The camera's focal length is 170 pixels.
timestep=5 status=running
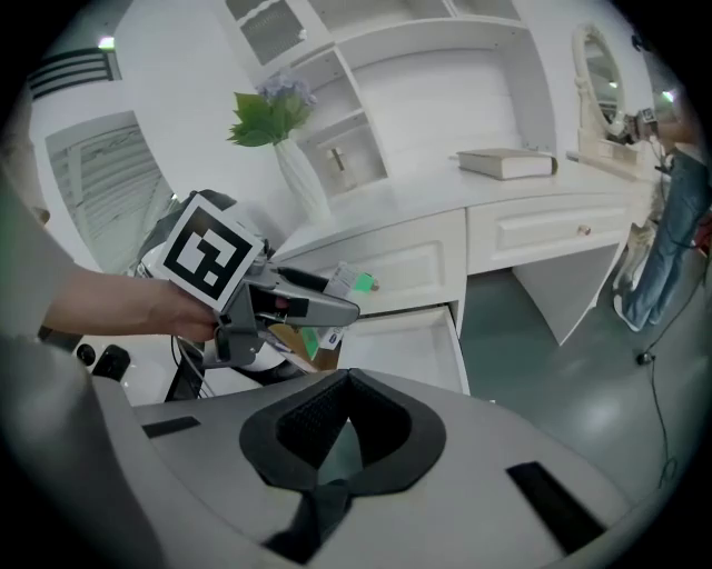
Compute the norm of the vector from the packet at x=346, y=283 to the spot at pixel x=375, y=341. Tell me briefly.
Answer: About 460mm apart.
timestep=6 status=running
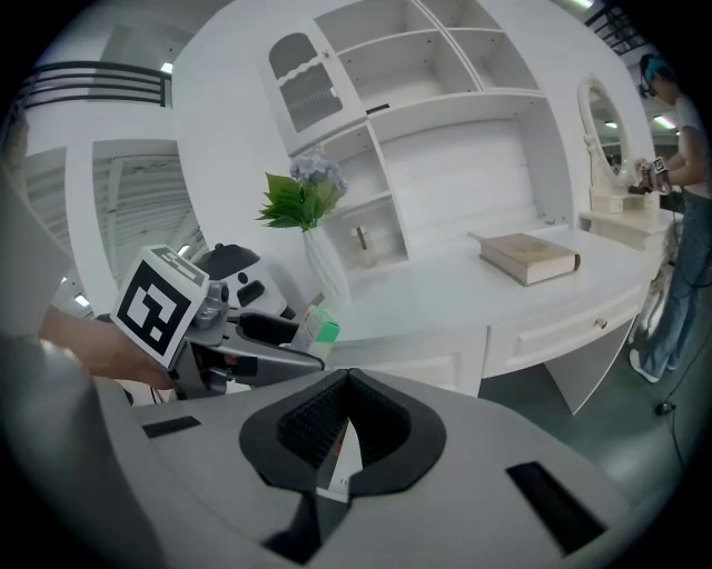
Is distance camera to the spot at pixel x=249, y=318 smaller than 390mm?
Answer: Yes
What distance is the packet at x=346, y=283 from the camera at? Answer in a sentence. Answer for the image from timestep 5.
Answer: Its depth is about 188mm.
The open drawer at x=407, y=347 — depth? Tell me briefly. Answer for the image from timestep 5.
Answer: 521mm or so.
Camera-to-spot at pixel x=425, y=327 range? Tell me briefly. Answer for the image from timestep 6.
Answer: Somewhere near 266mm.
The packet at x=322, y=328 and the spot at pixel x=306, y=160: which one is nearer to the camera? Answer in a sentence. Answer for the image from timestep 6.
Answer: The packet at x=322, y=328 is the nearer one.
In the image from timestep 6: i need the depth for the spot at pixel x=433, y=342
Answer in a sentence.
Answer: Its depth is about 267mm.
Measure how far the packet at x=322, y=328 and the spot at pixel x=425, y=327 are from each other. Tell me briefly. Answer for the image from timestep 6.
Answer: About 188mm apart.
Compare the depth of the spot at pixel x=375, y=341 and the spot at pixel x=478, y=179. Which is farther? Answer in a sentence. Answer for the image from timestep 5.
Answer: The spot at pixel x=375, y=341 is further away.
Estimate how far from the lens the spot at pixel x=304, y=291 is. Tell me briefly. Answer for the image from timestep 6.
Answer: 1023mm or so.
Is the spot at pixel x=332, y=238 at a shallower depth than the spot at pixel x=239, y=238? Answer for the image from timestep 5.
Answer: No
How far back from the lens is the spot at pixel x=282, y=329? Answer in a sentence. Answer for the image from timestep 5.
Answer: It's about 490mm away.
